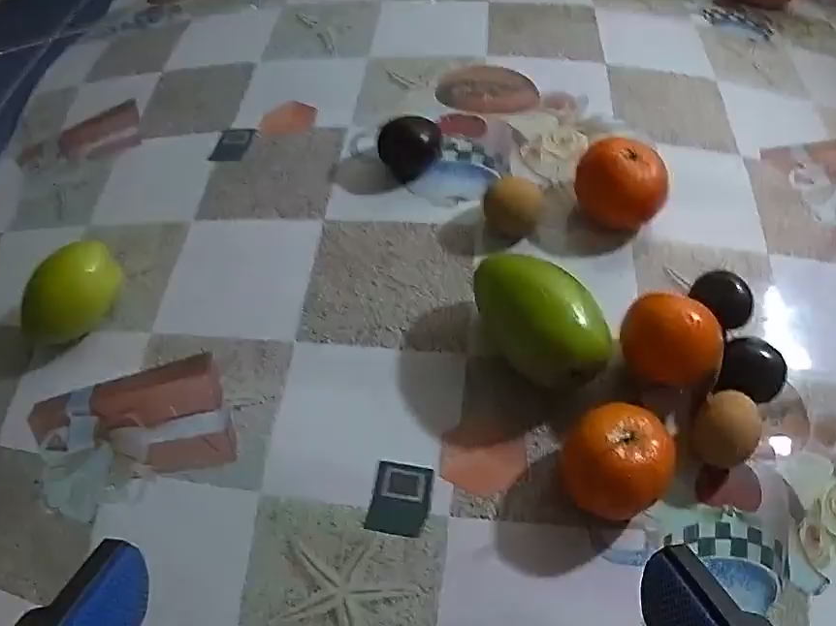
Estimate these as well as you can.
Would you need to add to the orange located at 619,451's x-coordinate to reach the centre's x?
no
To find the orange located at 619,451 in a copy of this photo flipped top-to-bottom, should you look on the left or right?
right
